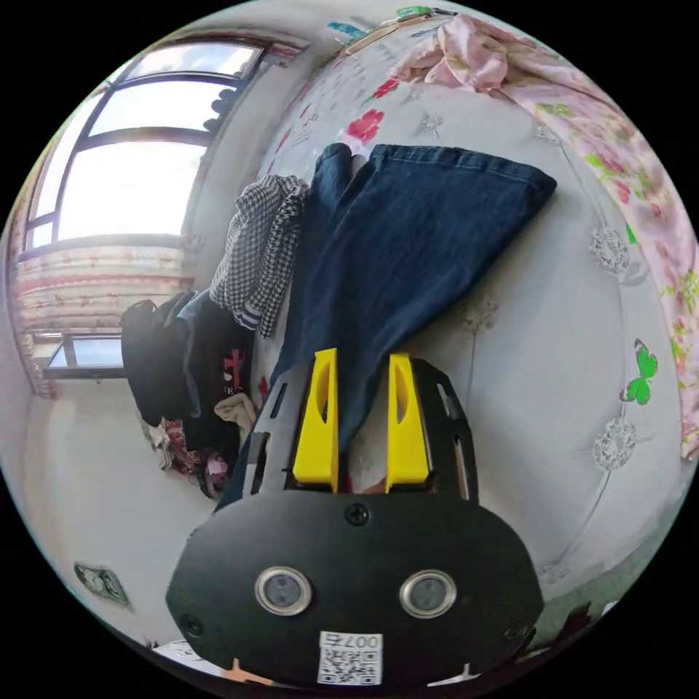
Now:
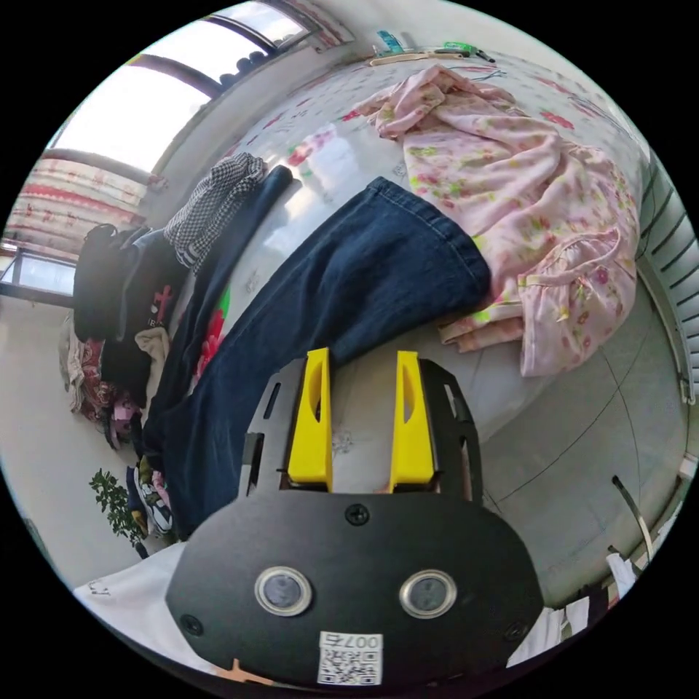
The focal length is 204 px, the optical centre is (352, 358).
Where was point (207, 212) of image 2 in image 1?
[252, 258]
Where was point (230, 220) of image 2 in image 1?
[287, 259]
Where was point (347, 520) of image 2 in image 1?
on the gripper
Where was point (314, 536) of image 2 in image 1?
on the gripper
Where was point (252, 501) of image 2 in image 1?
on the gripper
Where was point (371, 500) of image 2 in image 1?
on the gripper
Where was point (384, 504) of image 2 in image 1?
on the gripper
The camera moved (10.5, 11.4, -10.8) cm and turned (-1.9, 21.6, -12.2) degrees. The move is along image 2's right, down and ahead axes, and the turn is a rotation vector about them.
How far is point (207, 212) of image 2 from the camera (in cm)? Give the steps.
Same point in image 1: (252, 258)
Lens distortion: too large to triangulate
Depth by eye ~ 35.6 cm
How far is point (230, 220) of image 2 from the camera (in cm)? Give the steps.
Same point in image 1: (287, 259)
Lens distortion: too large to triangulate
Depth by eye ~ 39.3 cm
